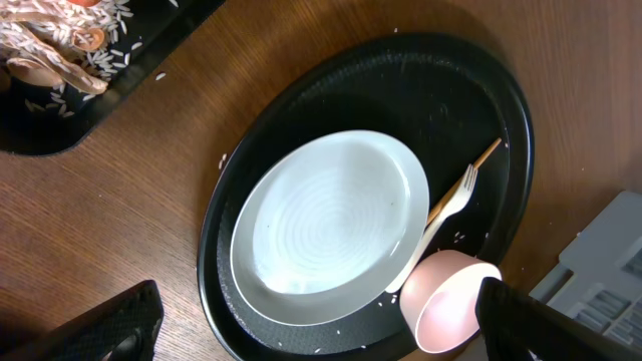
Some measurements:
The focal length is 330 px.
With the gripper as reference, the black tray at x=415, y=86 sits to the right.
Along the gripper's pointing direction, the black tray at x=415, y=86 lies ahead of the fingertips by 21.0 cm.
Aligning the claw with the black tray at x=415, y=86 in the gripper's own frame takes 7.9 cm to the right and 2.3 cm up.
